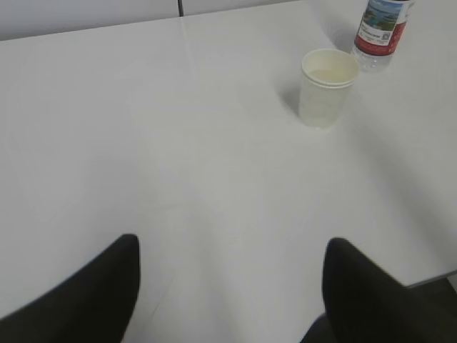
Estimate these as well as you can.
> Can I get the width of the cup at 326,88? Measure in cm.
I'd say 5.9 cm.
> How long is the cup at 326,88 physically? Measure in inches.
Roughly 4.1 in.
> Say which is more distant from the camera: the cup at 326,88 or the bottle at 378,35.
The bottle is deeper.
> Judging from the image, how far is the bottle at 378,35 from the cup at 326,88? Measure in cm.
Roughly 16.1 cm.
